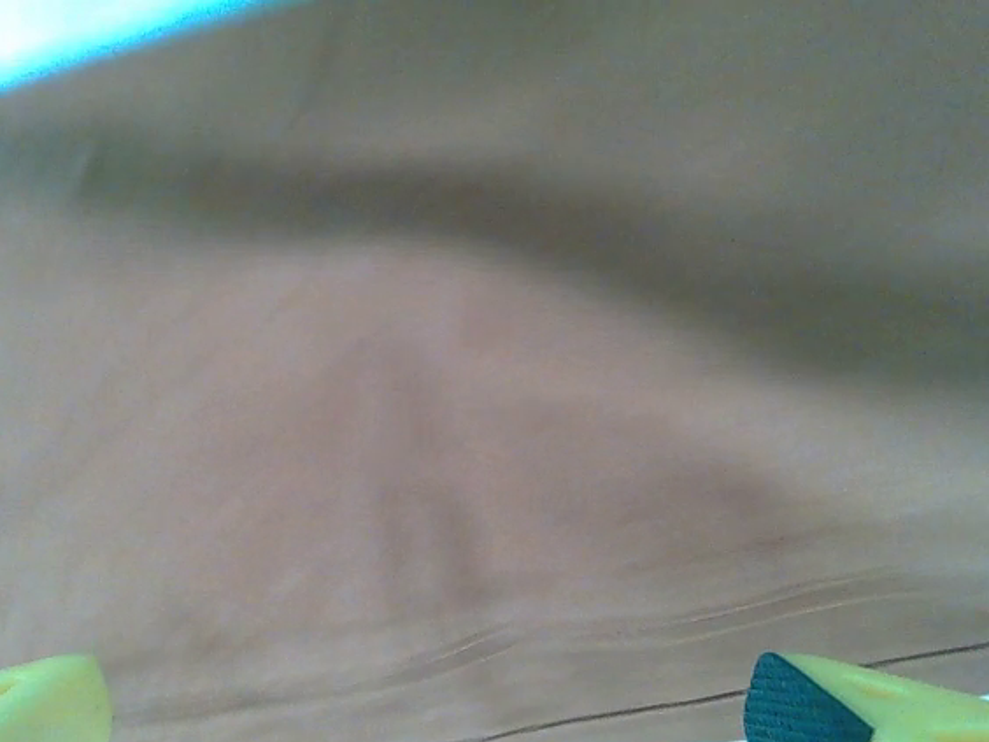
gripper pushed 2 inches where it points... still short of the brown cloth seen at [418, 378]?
Yes
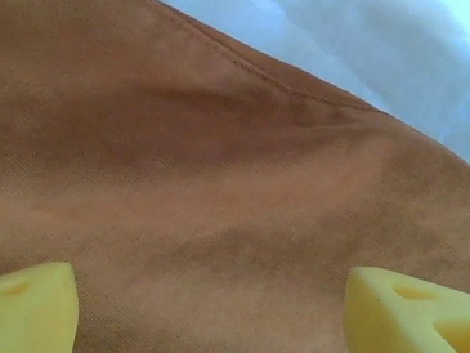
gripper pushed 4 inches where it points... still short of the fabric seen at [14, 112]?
No
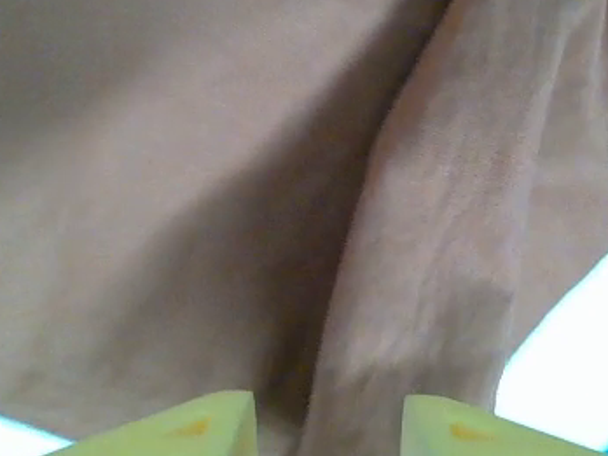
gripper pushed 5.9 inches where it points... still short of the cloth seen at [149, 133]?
No
